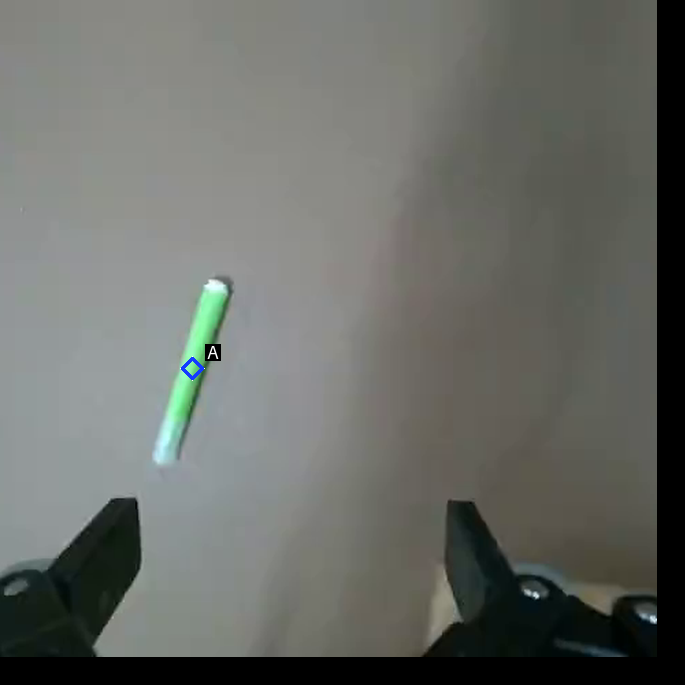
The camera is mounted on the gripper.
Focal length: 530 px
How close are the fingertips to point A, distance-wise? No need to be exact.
It measures 20cm.

